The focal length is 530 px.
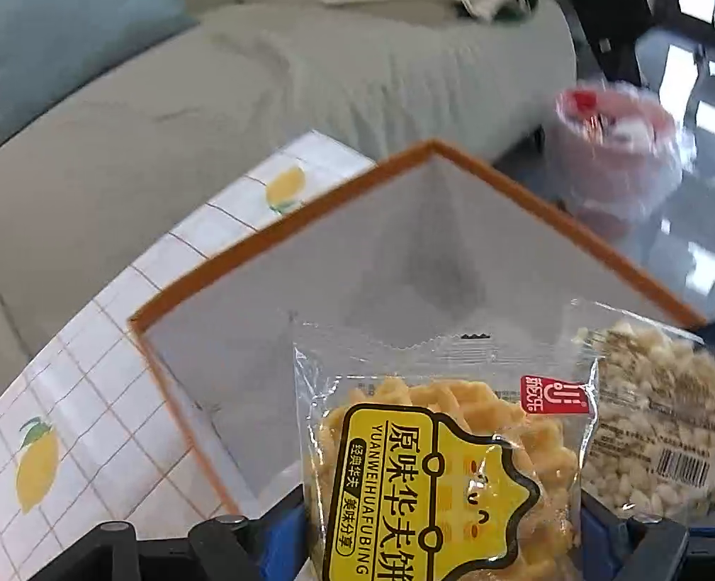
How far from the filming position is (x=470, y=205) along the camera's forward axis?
329mm

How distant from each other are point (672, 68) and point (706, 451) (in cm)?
209.9

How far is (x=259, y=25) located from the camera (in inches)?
31.61

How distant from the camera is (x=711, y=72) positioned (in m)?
1.568

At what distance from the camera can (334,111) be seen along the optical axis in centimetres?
64.0

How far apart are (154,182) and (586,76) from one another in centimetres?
100.5

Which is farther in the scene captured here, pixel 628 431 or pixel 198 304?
pixel 198 304

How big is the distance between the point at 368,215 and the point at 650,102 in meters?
0.796

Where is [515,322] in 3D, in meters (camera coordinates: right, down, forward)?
(0.107, 0.021, 0.348)

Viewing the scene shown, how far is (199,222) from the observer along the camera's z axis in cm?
49.4

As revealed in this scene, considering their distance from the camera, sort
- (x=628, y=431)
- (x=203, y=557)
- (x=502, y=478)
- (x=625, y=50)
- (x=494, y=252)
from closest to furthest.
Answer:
1. (x=203, y=557)
2. (x=502, y=478)
3. (x=628, y=431)
4. (x=494, y=252)
5. (x=625, y=50)

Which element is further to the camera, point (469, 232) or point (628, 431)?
point (469, 232)

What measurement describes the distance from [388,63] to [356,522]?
0.695 m

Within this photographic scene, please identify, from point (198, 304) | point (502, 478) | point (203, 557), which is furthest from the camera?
point (198, 304)

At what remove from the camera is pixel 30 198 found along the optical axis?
601 millimetres

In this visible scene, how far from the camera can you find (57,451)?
0.351 meters

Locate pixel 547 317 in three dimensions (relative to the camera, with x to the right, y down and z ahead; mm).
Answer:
(117, 15, 312)

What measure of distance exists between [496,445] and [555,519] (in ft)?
0.073

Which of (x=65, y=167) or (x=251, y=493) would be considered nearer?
(x=251, y=493)

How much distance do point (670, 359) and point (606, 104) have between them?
2.908 feet

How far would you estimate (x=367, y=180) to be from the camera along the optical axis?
1.019 feet

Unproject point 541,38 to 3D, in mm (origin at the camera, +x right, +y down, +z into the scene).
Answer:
(307, -467, 838)

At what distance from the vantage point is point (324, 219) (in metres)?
0.309
